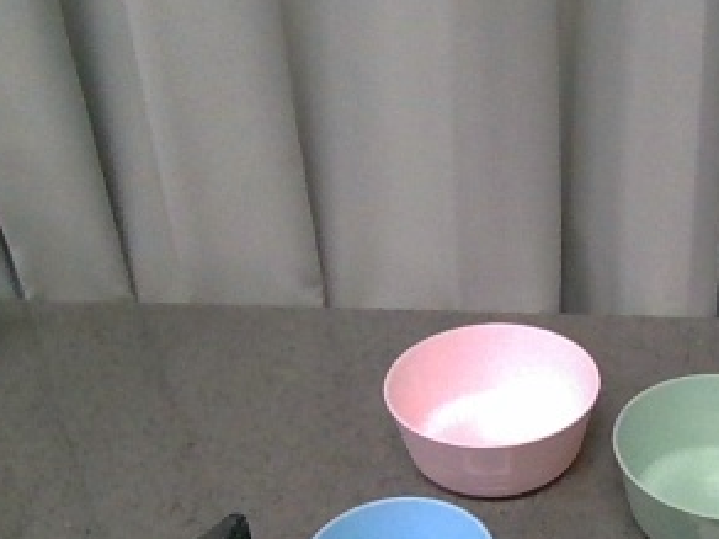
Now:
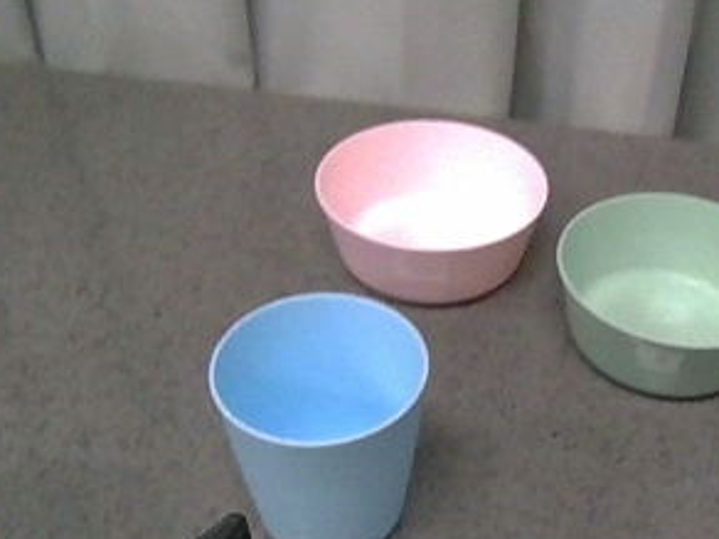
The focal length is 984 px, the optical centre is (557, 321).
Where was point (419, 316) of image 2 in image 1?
[487, 510]
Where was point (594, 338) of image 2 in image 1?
[655, 519]
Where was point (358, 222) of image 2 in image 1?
[425, 425]
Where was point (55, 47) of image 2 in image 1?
[147, 284]
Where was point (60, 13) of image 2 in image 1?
[151, 254]
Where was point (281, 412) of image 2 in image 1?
out of view
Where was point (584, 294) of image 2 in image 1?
[641, 476]
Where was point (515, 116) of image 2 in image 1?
[566, 311]
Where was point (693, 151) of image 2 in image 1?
out of view
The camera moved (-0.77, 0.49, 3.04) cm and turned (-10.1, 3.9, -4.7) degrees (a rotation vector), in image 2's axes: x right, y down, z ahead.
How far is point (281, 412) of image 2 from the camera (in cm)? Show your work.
In image 1: out of view, so can't triangulate
Depth by eye ~ 38.0 cm
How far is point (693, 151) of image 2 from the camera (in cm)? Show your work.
In image 1: out of view, so can't triangulate
Depth by eye ~ 66.2 cm
